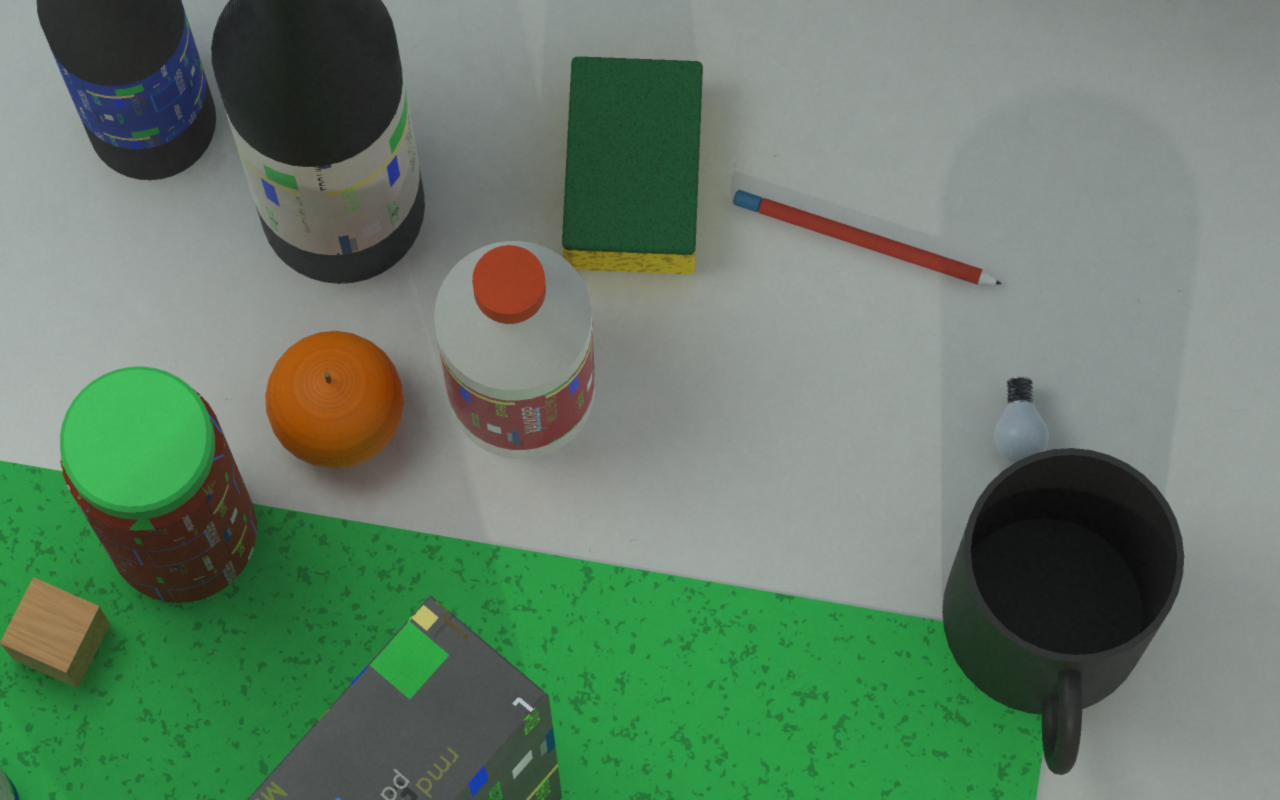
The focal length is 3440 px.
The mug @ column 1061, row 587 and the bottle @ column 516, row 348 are 0.9 feet apart.
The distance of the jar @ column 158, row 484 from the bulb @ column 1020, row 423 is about 1.3 feet.
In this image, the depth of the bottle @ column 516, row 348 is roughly 4.7 feet.
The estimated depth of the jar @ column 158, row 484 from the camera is 4.6 feet.
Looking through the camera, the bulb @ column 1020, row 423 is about 5.0 feet away.
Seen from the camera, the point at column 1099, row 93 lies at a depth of 5.3 feet.
